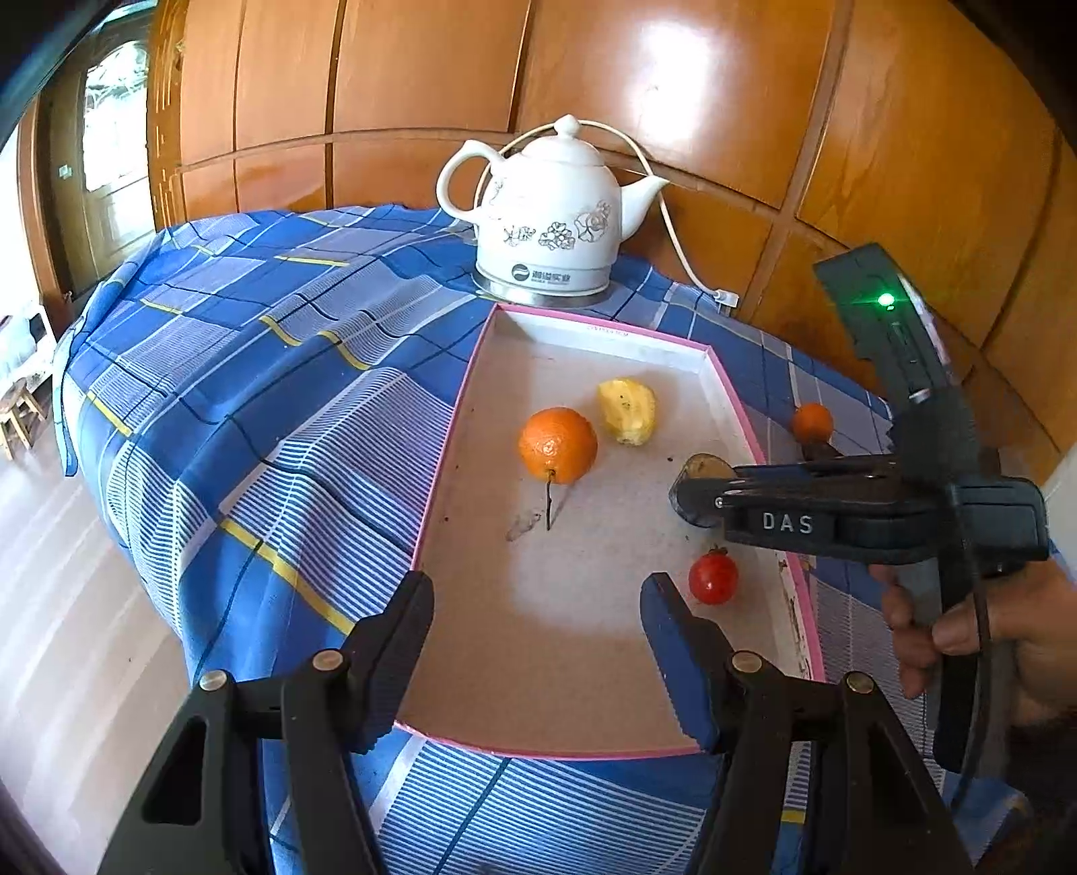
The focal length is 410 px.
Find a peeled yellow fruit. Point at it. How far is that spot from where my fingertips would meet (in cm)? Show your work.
Where the fingertips would meet: pixel (534, 577), depth ≈ 13.1 cm
Peeled yellow fruit: pixel (628, 412), depth ≈ 25.3 cm
Ahead = object depth - fingertip depth = 25.3 - 13.1 = 12.2 cm
Right of the fingertips ≈ 5.9 cm
Down from the fingertips ≈ -7.0 cm
Total distance = sqrt(ahead^2 + right^2 + down^2) = sqrt(12.2^2 + 5.9^2 + (-7.0)^2) = 15.3 cm
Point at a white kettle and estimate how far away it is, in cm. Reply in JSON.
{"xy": [549, 216], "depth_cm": 32.8}
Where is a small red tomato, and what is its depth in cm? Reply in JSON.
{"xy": [714, 577], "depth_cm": 18.1}
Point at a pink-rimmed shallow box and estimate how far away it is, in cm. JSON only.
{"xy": [441, 472], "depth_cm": 19.8}
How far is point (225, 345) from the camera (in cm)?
26.7
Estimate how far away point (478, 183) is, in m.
0.52
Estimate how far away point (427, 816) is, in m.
0.12
